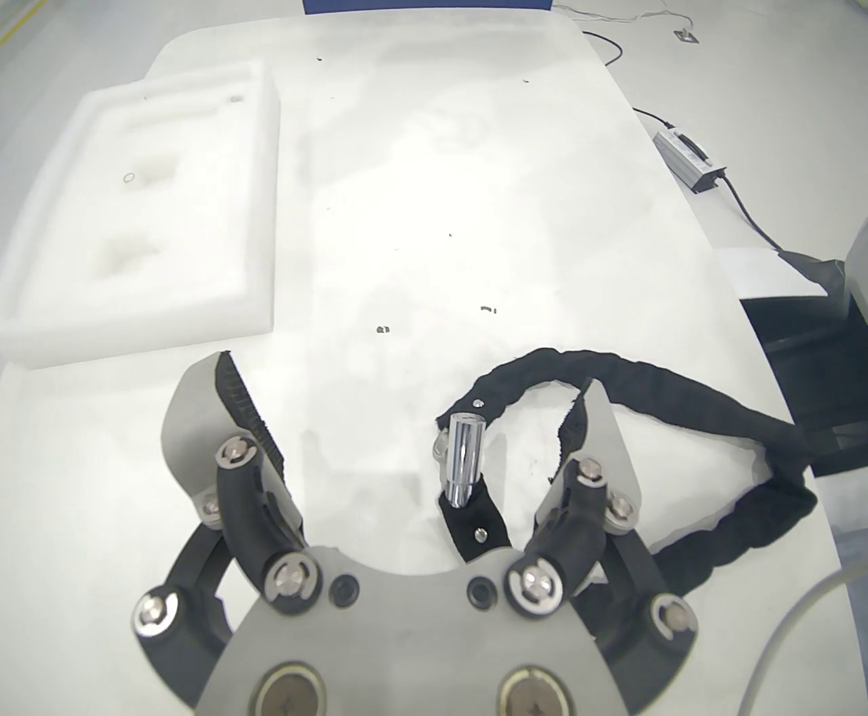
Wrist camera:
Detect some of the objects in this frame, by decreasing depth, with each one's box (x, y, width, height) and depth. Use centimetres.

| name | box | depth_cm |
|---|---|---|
| silver power adapter | [653, 127, 73, 66] | 109.7 |
| white foam tray | [0, 62, 280, 305] | 24.2 |

